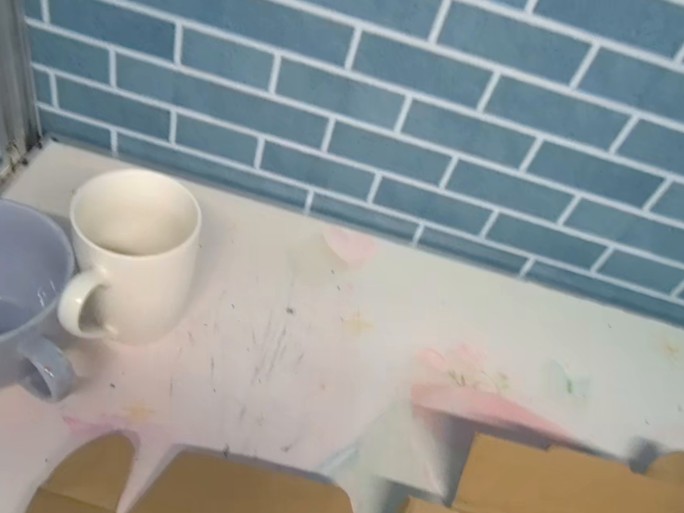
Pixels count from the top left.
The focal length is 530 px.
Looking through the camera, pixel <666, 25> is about 456 mm away.
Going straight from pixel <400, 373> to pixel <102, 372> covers 234 mm.
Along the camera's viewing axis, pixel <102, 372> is 366 mm out.
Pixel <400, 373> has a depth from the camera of 445 mm.
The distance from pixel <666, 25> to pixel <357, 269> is 305 mm.
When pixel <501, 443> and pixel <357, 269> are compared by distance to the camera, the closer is pixel <501, 443>.
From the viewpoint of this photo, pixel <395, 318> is 483 mm away.
